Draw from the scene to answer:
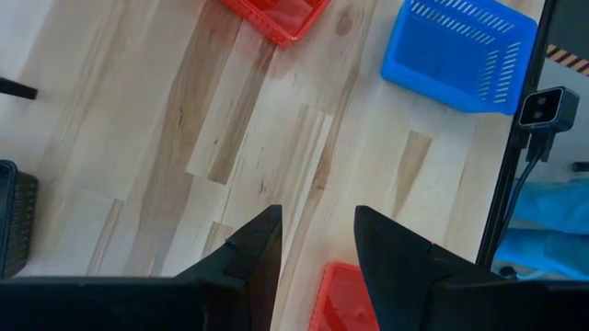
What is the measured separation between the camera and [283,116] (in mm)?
337

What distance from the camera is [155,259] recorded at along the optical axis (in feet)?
1.003

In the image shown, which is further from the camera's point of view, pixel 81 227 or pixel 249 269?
pixel 81 227

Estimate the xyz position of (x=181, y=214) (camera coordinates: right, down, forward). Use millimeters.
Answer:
(-121, 49, 313)

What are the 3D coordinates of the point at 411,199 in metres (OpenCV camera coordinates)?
(0.140, 0.038, 0.361)

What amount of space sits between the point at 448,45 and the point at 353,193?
227mm

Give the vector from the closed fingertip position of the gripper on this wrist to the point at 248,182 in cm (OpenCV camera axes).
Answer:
(-6.2, -0.4, 21.7)

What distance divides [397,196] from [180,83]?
0.911 ft

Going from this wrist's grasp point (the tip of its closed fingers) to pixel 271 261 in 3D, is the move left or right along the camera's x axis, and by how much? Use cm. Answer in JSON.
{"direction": "left", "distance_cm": 1.7}

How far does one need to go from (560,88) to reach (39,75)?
0.561 meters

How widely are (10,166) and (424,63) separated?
433 mm

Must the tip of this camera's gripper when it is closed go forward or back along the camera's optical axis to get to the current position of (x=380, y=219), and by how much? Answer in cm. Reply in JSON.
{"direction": "back", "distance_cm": 1.8}

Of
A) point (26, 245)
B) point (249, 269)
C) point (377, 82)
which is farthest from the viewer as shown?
point (377, 82)

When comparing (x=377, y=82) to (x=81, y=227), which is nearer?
(x=81, y=227)

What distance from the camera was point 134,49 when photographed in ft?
1.022

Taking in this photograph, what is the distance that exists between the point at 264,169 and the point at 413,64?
0.225 m

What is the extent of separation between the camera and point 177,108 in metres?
0.317

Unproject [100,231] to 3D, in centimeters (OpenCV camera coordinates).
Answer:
(-19.7, 6.3, 29.8)

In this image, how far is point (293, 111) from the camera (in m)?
0.339

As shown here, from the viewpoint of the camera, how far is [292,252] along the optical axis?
0.332m

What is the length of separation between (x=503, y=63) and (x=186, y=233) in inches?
16.26

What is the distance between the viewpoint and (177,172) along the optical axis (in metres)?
0.314

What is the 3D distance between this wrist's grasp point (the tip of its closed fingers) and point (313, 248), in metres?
0.238

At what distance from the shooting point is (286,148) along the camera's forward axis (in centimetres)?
33.6

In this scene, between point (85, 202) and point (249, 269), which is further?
point (85, 202)

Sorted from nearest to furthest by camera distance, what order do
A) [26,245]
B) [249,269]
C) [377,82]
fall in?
1. [249,269]
2. [26,245]
3. [377,82]

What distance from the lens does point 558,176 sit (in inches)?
56.61
